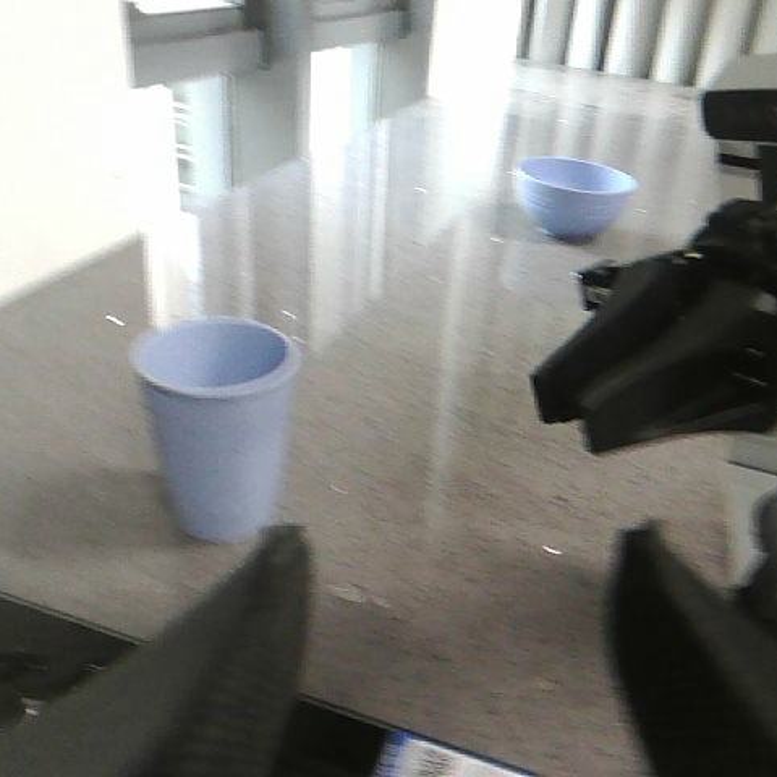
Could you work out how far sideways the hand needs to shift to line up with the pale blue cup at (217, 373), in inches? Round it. 5 in left.
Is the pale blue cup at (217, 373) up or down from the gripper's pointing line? You'd move down.
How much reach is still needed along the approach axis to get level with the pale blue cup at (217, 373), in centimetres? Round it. Looks like 34 cm.
